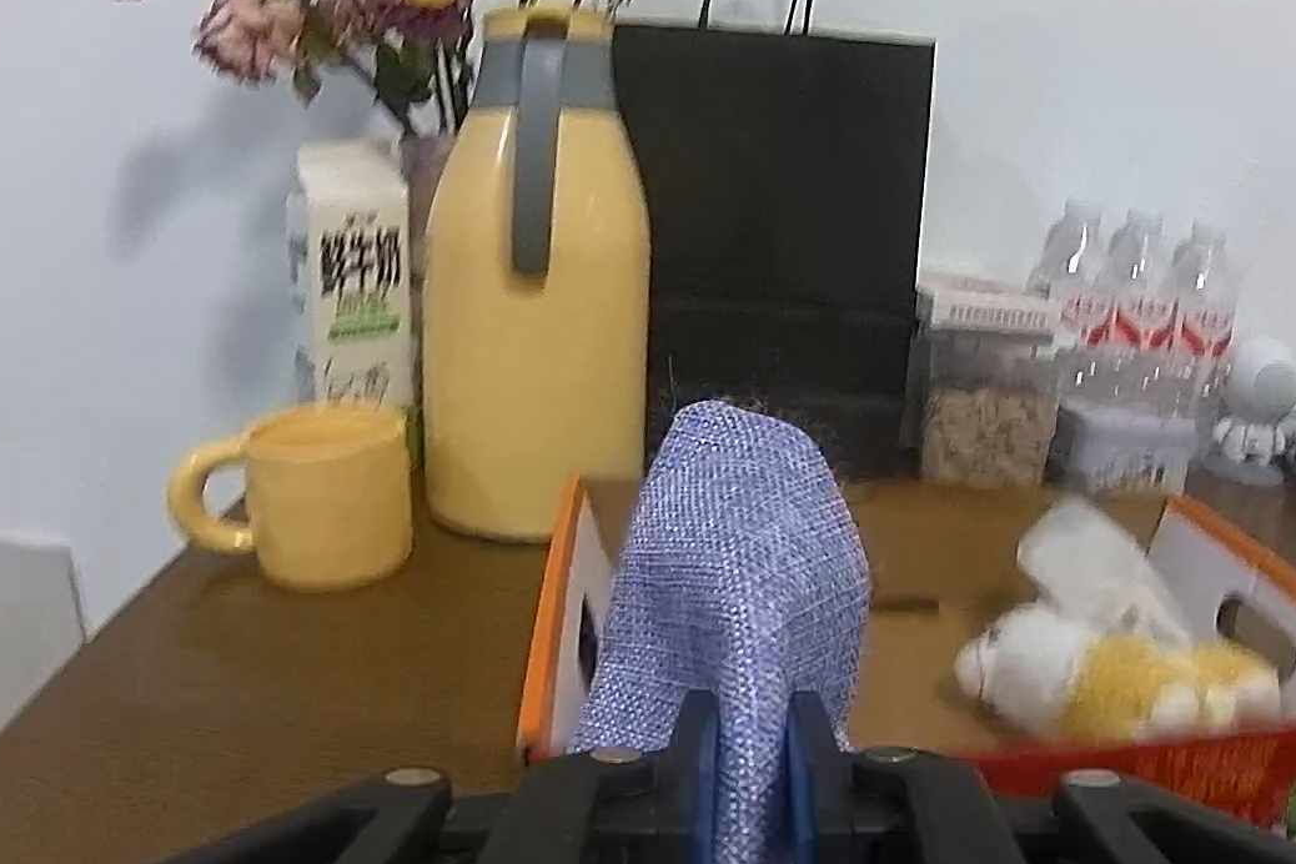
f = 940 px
<question>Would you say the yellow jug near 533,366 is wider than 6.7 centimeters? Answer yes or no.</question>
<answer>Yes</answer>
<question>between the plush toy near 1040,671 and the lilac woven cloth pouch near 742,581 which is further from camera</question>
<answer>The plush toy</answer>
<question>the depth at the yellow jug near 533,366? (in centimeters)</question>
<answer>51.9 centimeters</answer>
<question>The yellow mug near 325,467 is how far from the camera? (in centimeters)</question>
<answer>45.0 centimeters</answer>
